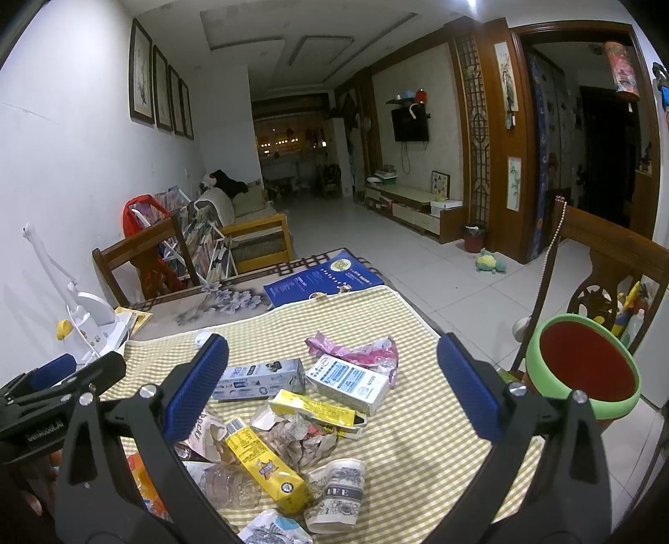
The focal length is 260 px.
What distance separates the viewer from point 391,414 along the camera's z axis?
0.299m

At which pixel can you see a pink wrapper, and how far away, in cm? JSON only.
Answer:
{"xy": [363, 357], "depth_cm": 36.5}

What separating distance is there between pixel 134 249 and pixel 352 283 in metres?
0.814

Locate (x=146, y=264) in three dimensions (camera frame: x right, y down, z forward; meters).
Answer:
(-0.733, 0.005, 0.821)

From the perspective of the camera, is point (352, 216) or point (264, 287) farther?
point (352, 216)

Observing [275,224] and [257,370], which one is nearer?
[257,370]

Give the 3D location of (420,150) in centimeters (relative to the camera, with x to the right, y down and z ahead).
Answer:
(111.3, -143.4, 292.5)

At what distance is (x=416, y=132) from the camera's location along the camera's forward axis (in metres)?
2.795

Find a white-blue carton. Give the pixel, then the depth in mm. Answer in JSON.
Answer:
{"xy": [347, 383], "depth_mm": 322}

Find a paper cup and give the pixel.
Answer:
(338, 494)

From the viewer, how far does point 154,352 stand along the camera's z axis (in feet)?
1.475

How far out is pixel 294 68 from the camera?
3.109 meters

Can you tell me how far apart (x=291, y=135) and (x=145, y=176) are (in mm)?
4409

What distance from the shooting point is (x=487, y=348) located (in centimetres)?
121.4

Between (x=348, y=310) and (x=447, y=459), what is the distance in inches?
13.77

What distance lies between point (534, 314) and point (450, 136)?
2443 mm

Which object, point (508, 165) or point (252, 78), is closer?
point (508, 165)

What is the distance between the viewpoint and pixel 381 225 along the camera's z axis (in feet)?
10.616

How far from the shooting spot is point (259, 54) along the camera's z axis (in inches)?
89.17

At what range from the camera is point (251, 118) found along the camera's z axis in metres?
3.074
